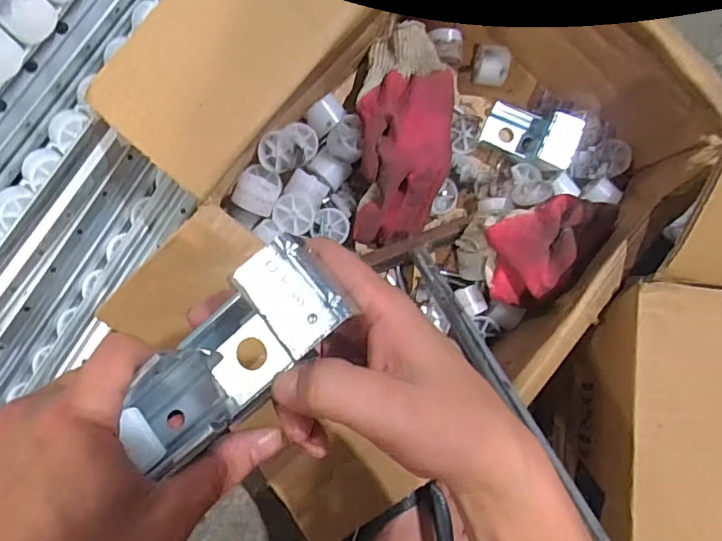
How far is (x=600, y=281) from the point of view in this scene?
40.7 cm

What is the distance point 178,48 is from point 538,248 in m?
0.320

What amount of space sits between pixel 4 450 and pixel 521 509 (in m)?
0.209

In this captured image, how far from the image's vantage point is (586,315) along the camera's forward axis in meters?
0.405

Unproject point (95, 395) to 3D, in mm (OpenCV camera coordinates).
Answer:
(-106, 50, 205)

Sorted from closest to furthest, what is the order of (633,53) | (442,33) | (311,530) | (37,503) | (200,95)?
1. (37,503)
2. (200,95)
3. (311,530)
4. (633,53)
5. (442,33)

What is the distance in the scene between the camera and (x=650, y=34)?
0.425 metres

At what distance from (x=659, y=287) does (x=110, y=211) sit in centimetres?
43.0

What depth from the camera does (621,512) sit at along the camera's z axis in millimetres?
384

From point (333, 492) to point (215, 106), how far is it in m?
0.295

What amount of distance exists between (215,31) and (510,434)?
0.322 meters

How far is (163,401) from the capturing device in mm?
257

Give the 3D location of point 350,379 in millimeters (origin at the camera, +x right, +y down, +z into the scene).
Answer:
(-4, 42, 204)

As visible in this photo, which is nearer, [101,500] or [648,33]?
[101,500]

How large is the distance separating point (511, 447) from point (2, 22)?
0.407 m

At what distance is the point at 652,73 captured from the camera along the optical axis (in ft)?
1.475

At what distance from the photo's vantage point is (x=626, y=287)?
0.424 metres

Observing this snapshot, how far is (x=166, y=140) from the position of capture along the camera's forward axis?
1.178 ft

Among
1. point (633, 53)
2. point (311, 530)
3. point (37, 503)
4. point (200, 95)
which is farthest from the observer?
point (633, 53)

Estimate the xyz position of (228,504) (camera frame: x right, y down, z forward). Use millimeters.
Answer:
(-119, 210, 468)

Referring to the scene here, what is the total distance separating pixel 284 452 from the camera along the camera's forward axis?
41.5 cm

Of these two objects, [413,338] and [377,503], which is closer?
[413,338]

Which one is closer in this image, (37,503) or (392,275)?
(37,503)
